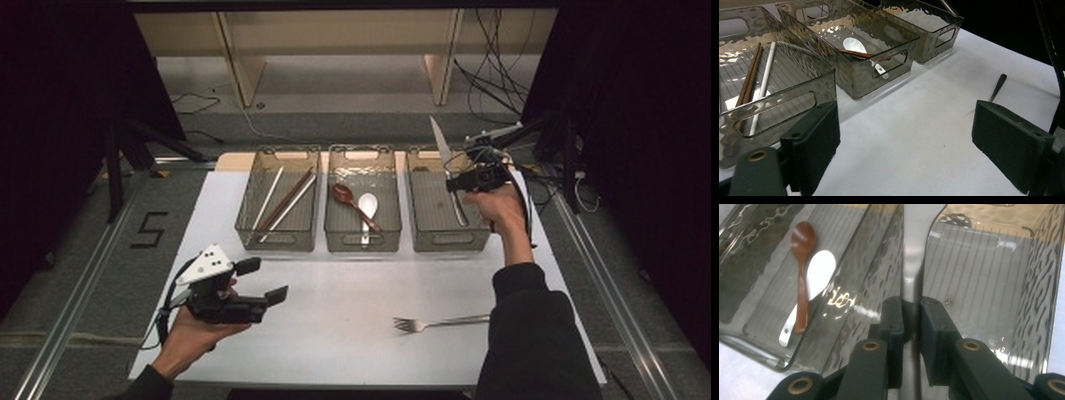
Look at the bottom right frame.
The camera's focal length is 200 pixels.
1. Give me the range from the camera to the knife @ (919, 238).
Roughly 9.3 centimetres.
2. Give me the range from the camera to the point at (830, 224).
Roughly 32.2 centimetres.
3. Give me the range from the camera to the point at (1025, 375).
Roughly 16.0 centimetres.
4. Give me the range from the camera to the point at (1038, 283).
Roughly 18.8 centimetres.
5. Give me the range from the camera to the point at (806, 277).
Roughly 27.3 centimetres.
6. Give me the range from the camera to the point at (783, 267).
Roughly 31.0 centimetres.
